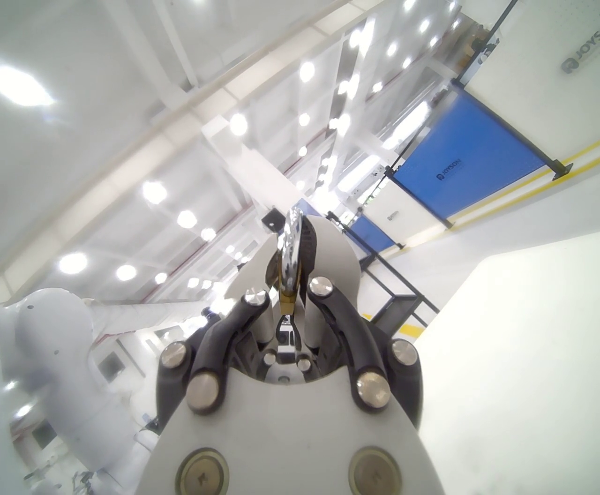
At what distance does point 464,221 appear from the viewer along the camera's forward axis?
2.659 meters

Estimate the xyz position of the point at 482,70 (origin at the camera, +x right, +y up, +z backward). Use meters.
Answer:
(1.382, 1.244, -1.566)

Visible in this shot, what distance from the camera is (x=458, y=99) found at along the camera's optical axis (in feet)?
6.012

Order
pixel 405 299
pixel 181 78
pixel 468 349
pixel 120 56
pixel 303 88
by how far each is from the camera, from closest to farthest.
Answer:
pixel 468 349 → pixel 405 299 → pixel 120 56 → pixel 181 78 → pixel 303 88

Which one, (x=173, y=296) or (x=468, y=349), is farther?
(x=173, y=296)

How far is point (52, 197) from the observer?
2.165m

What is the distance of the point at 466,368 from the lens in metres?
0.365

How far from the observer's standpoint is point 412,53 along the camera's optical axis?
13.174 ft

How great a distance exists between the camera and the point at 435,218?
2.987 metres

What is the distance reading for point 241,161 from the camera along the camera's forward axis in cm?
298.5

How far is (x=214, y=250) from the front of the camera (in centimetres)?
513.0

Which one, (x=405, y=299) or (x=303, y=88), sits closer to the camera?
(x=405, y=299)

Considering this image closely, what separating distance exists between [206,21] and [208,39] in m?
0.165

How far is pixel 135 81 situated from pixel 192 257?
341.1cm

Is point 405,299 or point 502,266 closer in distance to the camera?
point 502,266

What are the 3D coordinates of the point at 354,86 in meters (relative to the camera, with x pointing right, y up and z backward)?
(0.958, 2.528, -3.744)

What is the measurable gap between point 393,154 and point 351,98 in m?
1.363

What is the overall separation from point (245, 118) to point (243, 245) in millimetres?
3348

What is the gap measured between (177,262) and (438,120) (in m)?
4.937

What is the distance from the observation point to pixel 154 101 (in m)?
2.290

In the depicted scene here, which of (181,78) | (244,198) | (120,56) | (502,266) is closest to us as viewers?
(502,266)

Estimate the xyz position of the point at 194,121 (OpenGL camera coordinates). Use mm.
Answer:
(-1124, 1262, -2428)

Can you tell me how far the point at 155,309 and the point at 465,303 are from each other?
18.203 feet
